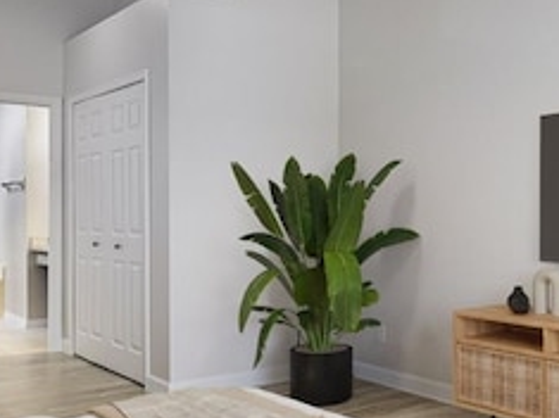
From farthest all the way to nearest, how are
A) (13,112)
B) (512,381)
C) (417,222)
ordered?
(13,112), (417,222), (512,381)

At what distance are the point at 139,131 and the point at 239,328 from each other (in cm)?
144

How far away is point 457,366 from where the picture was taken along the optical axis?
3656mm

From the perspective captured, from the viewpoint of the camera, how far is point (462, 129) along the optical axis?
13.9ft

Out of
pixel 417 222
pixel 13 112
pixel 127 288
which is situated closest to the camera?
pixel 417 222

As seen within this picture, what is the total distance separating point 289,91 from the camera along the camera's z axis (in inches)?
203

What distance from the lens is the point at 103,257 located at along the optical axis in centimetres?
580

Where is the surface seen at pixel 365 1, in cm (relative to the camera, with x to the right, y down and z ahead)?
(58, -137, 501)

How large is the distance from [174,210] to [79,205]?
1656mm

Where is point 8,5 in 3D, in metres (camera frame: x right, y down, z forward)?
(-1.98, -1.54, 6.33)

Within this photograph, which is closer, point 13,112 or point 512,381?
point 512,381

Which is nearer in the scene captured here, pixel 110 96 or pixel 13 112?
pixel 110 96

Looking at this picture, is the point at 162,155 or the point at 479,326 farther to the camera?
the point at 162,155

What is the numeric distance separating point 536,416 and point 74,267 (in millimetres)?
4112

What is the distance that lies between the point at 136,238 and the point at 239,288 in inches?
29.8

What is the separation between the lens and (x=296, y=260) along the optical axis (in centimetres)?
449

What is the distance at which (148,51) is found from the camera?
5.07 m

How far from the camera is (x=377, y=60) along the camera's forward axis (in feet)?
16.1

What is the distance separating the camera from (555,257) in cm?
359

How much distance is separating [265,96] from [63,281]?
99.7 inches

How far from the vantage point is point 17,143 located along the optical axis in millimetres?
8247

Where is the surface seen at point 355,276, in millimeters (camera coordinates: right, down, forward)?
(426, 369, 4138)

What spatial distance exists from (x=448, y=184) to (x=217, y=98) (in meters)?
1.56
